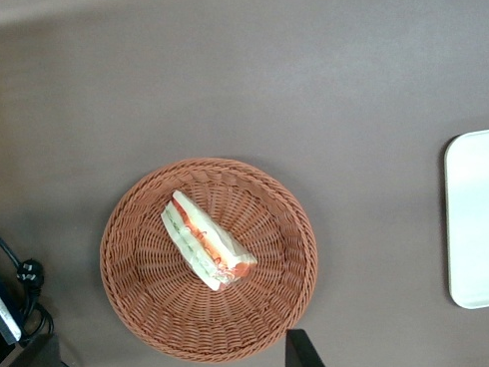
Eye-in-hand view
Q: Measure the width of the basket from the image.
1) 13 cm
2) 29 cm
3) 19 cm
4) 9 cm
A: 2
Q: Work out how far the basket is from the camera's viewpoint.
1) 56 cm
2) 14 cm
3) 7 cm
4) 28 cm
A: 1
